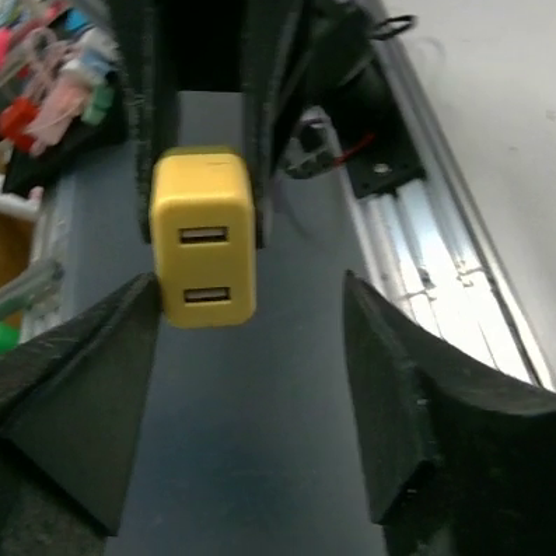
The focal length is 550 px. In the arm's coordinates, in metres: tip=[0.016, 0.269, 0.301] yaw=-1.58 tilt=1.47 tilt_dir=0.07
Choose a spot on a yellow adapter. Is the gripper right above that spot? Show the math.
Yellow adapter: pixel (203, 209)
Where the gripper would land: (249, 285)
Gap right in the image ≈ 0.004 m
Gap up in the image ≈ 0.011 m
Image right, in the arm's axes = (cos(yaw), sin(yaw)) = (cos(-1.58), sin(-1.58)) = (-0.009, -1.000)
Image up, in the arm's axes = (-sin(yaw), cos(yaw)) = (1.000, -0.009)
Move = gap right × image right + gap up × image up = 0.004 × (-0.009, -1.000) + 0.011 × (1.000, -0.009) = (0.011, -0.004) m
Target = tip + move = (0.016, 0.269) + (0.011, -0.004) = (0.027, 0.265) m
Length of the move = √(0.011² + (-0.004)²) = 0.012 m
Lined up (within 0.02 m)? 0.012 < 0.02, so yes
